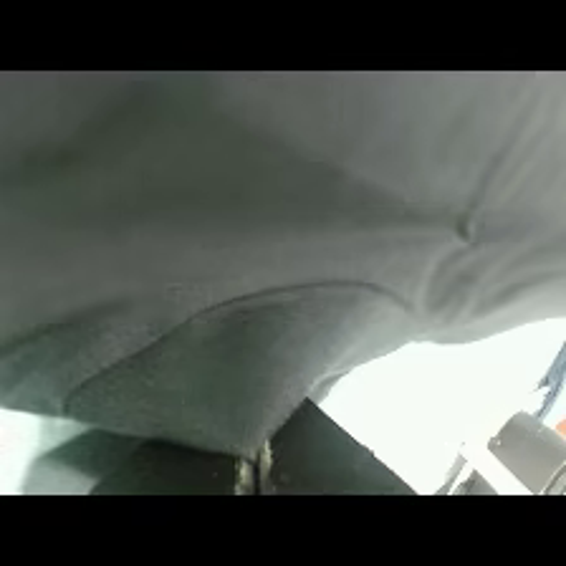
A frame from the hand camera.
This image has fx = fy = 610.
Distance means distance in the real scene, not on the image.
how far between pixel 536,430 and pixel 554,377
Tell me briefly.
Approximately 0.098 m.
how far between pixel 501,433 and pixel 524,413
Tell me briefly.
Approximately 0.041 m.
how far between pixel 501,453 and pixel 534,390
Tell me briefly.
Approximately 0.086 m.
